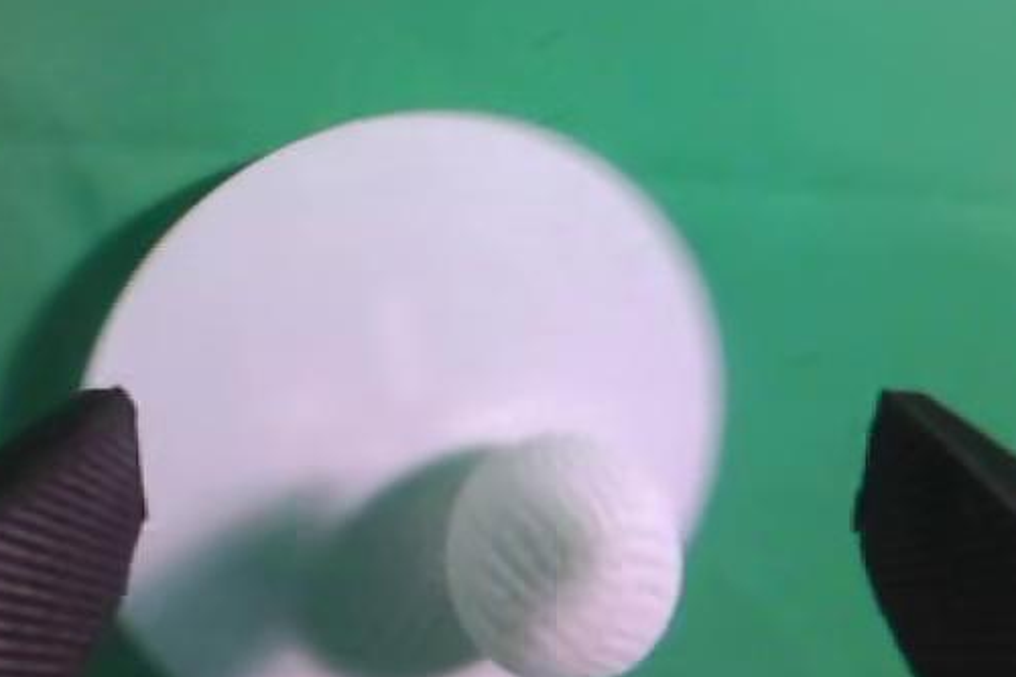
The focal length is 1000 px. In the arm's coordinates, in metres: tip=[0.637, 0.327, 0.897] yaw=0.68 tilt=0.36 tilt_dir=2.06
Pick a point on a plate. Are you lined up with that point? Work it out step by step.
Plate: pixel (393, 362)
Spot straight below the gripper: (478, 360)
Error right in the picture ~ -0.017 m
Error up in the picture ~ 0.000 m
Picture right, in the arm's axes = (cos(yaw), sin(yaw)) = (cos(0.68), sin(0.68)) = (0.778, 0.629)
Picture up, in the arm's axes = (-sin(yaw), cos(yaw)) = (-0.629, 0.778)
Move = error right * picture right + error up * picture up = -0.017 * (0.778, 0.629) + 0.000 * (-0.629, 0.778) = (-0.013, -0.011) m
Target = tip + move = (0.637, 0.327) + (-0.013, -0.011) = (0.624, 0.316) m
Distance to move = sqrt((-0.013)**2 + (-0.011)**2) = 0.017 m
Lined up (within 0.02 m)? 0.017 < 0.02, so yes
